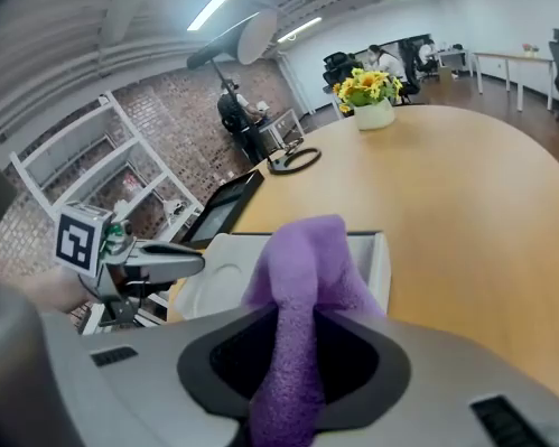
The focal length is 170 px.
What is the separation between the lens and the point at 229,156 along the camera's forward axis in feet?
9.22

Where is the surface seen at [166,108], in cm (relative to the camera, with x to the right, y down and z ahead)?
(-168.0, -164.7, 193.7)

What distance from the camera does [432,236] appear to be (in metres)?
0.16

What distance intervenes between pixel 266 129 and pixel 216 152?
0.90 meters

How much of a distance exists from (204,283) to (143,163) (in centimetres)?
235.7

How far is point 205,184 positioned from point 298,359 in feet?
8.82

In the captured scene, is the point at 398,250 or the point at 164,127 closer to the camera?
the point at 398,250

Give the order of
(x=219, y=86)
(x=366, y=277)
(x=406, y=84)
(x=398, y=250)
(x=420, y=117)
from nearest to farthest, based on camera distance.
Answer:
(x=366, y=277) < (x=398, y=250) < (x=420, y=117) < (x=406, y=84) < (x=219, y=86)

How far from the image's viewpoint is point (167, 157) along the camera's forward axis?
6.548 feet

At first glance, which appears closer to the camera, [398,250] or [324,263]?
[324,263]

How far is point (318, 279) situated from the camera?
10.9 cm

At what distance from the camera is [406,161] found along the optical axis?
27.0cm

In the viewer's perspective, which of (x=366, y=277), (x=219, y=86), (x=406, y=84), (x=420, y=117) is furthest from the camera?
(x=219, y=86)

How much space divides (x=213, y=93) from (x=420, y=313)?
3.75 m

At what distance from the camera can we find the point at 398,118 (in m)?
0.41

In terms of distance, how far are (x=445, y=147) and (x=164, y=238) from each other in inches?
72.96

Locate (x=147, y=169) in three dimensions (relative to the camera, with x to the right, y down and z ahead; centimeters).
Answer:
(-166.1, -65.2, 178.9)

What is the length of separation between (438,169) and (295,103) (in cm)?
604.1

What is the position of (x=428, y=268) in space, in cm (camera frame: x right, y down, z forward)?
(16.4, 5.2, 14.4)

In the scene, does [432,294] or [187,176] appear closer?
[432,294]

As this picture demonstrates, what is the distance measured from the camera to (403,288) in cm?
14.9

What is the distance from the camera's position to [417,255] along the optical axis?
16.1 centimetres

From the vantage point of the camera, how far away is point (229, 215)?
44.8 cm
